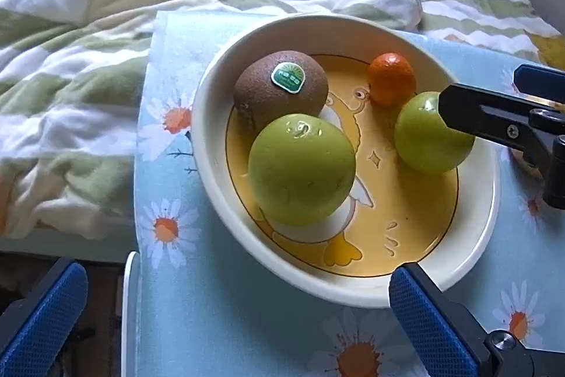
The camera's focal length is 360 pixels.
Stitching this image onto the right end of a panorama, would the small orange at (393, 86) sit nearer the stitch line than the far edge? no
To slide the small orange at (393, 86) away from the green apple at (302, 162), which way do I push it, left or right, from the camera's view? right
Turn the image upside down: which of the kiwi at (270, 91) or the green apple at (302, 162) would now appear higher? the green apple
